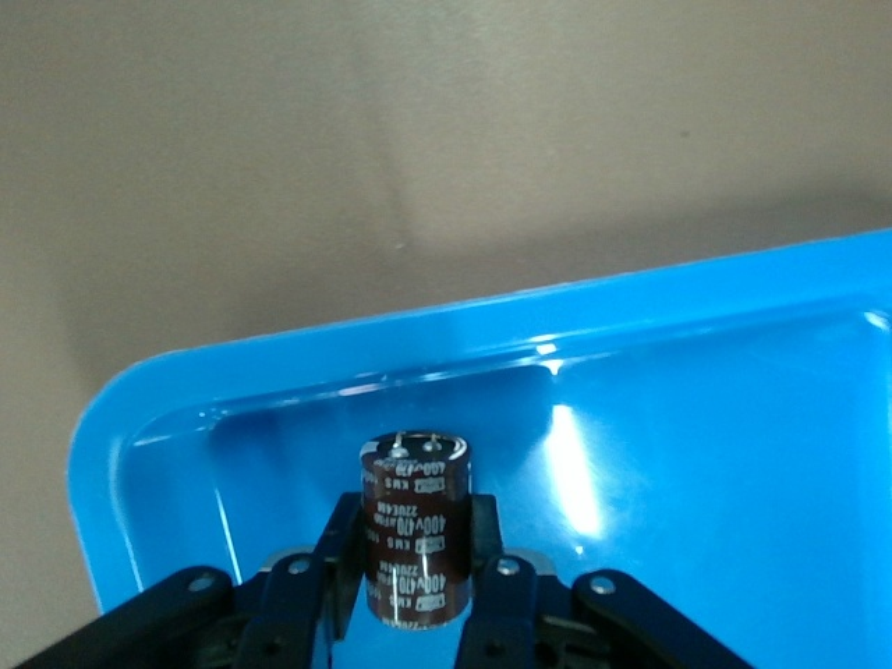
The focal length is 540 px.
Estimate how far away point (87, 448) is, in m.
0.136
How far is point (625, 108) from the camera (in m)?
0.157
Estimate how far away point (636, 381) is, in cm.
16.6
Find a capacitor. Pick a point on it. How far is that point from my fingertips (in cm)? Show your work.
Where the fingertips would meet: at (416, 544), depth ≈ 16.4 cm
Capacitor: at (414, 527), depth ≈ 13.3 cm
Forward = object depth − fingertip depth = 13.3 − 16.4 = -3.1 cm
Right of the fingertips ≈ 0.2 cm
Down from the fingertips ≈ -1.6 cm
Total distance = √(forward² + right² + down²) = √((-3.1)² + 0.2² + (-1.6)²) = 3.5 cm
